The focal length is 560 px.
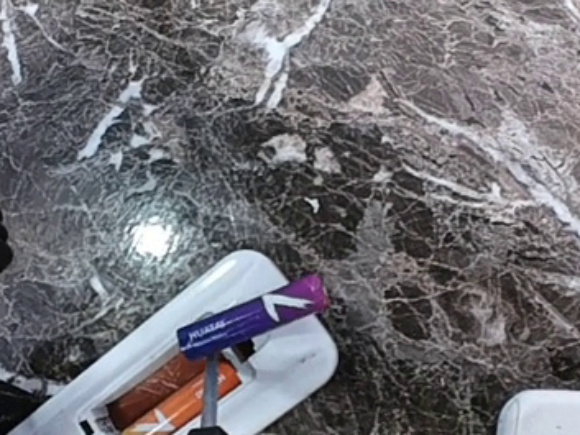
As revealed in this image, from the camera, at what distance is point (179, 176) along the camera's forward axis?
20.0 cm

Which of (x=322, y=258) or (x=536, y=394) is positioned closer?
(x=536, y=394)

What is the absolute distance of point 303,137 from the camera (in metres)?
0.198

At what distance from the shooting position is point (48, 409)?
0.537ft

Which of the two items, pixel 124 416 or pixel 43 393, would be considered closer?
pixel 124 416

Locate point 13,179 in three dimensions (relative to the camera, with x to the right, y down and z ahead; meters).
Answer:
(-0.111, -0.017, 0.209)

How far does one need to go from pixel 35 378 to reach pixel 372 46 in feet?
0.578

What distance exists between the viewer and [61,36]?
22.6 centimetres

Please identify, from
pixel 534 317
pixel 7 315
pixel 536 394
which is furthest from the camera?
pixel 7 315

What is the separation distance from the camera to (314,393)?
0.174 meters

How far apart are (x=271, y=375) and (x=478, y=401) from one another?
0.068m

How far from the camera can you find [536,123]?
190mm

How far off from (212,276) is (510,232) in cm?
10.0

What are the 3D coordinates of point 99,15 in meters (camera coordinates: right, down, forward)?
(-0.080, -0.090, 0.226)

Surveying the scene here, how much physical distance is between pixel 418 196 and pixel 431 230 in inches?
0.49

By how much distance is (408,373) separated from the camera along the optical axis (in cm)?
17.2

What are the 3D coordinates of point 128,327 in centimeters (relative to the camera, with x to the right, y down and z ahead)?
(-5.6, 3.8, 18.6)

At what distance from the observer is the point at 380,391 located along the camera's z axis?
0.172 meters

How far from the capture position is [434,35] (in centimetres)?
20.4

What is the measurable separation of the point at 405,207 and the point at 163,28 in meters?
0.120

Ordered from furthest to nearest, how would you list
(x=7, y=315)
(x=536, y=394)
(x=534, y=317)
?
(x=7, y=315), (x=534, y=317), (x=536, y=394)

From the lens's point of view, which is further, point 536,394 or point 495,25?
point 495,25

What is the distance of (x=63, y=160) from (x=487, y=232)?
0.159 m
